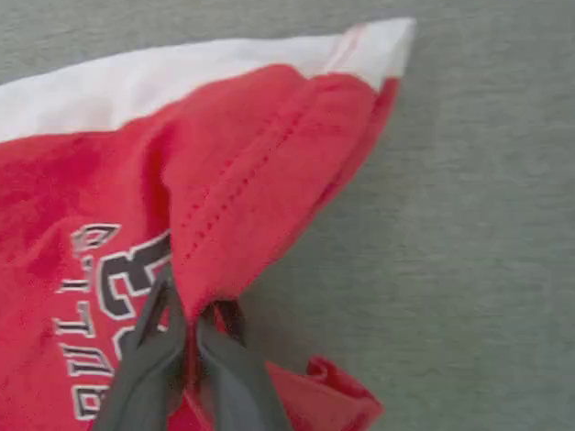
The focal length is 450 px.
depth of pixel column 435, row 182 - 0.144 meters
estimated 3D distance, pixel column 314, row 303 to pixel column 510, row 415 - 0.060 meters
pixel column 36, row 270 camera depth - 0.149 meters
